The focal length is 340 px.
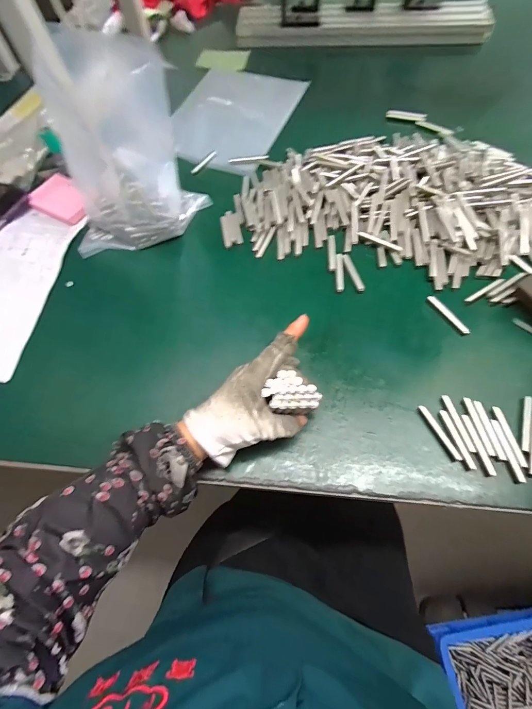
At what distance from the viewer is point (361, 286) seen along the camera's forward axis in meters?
0.419

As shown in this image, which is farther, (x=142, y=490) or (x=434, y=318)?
(x=434, y=318)

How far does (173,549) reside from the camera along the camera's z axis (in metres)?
0.641

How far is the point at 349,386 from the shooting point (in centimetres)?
36.2

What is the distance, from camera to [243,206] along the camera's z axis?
0.491 m

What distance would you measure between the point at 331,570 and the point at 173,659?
11.00 inches

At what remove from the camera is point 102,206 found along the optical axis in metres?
0.448

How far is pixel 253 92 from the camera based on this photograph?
2.053ft

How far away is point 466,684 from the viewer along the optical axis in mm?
711

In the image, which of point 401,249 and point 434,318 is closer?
point 434,318

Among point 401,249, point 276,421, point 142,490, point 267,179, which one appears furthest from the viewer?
point 267,179

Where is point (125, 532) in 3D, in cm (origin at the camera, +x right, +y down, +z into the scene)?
(-11.0, 13.9, 26.7)

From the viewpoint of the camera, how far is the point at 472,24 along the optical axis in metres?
0.677

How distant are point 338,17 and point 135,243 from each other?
2.219 feet

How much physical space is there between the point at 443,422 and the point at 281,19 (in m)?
0.832

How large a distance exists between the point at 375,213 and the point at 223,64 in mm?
529

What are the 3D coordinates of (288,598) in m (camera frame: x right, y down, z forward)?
(0.026, 0.276, 0.387)

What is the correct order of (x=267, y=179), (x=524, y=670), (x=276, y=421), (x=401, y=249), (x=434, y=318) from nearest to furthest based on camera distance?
1. (x=276, y=421)
2. (x=434, y=318)
3. (x=401, y=249)
4. (x=267, y=179)
5. (x=524, y=670)

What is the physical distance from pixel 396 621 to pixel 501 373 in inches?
13.21

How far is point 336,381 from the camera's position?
365 millimetres

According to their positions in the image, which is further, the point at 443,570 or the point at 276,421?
the point at 443,570

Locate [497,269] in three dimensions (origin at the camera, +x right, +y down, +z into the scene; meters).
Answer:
(0.282, -0.103, 0.416)

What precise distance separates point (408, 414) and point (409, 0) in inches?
34.60
